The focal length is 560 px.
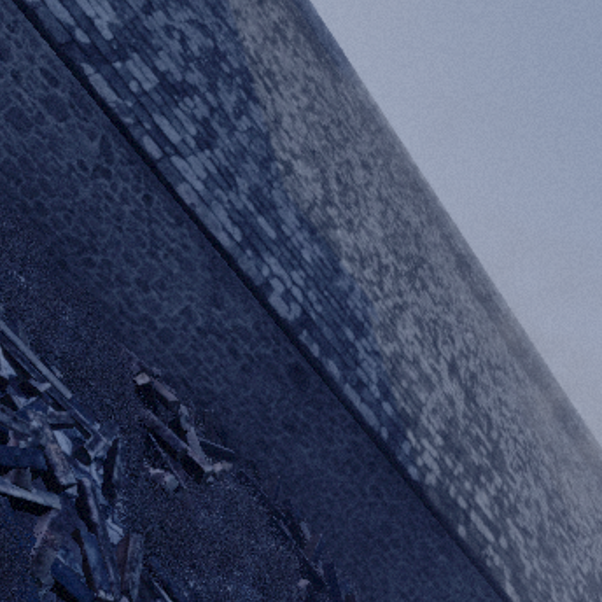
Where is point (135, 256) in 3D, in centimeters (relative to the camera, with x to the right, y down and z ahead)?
(-302, -82, 1000)

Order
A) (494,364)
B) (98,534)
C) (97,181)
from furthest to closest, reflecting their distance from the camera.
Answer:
(494,364)
(97,181)
(98,534)

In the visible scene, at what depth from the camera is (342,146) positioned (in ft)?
47.9

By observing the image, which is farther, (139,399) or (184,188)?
(184,188)

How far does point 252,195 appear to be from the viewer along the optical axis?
36.8 ft

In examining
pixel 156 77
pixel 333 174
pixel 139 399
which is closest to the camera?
pixel 139 399

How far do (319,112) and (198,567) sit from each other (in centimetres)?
1116

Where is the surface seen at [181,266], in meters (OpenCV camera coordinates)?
(-2.23, -0.64, 10.23)

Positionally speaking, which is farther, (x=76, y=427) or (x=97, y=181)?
(x=97, y=181)

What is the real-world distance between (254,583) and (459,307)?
1118 cm

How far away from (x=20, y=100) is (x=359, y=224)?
313 inches

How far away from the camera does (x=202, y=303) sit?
10.5 metres

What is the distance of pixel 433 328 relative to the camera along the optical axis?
15.1 meters

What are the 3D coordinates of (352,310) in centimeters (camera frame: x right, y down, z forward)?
(112, 20, 1252)

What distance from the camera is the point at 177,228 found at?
10071mm

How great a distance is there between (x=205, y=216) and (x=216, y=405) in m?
3.71

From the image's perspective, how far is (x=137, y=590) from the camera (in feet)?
16.9

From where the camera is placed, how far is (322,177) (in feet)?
43.8

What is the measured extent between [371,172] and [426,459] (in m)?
7.62

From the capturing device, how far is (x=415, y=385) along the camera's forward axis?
13441 mm

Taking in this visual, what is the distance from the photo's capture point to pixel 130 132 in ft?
30.7

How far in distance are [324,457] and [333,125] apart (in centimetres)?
836

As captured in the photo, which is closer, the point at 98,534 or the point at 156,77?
the point at 98,534
